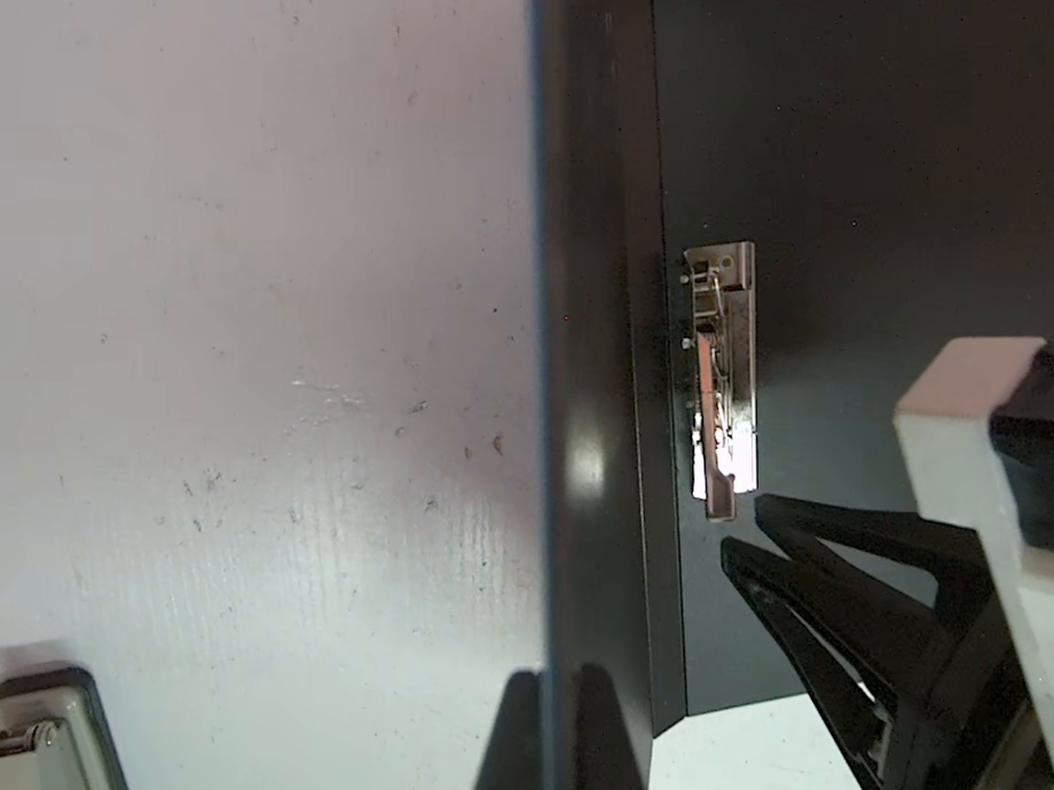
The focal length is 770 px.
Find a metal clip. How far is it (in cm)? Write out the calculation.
Location: (723, 373)
Opposite edges: (716, 244), (718, 519)
Apparent size = sqrt((718 - 716)^2 + (519 - 244)^2) = 275 px
True size: about 10.8 cm
Depth = focal length * true size / apparent size = 770 * 10.8 / 275 = 30.2 cm
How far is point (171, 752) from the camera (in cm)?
31.7
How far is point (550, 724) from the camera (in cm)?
8.0
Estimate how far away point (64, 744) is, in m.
0.290
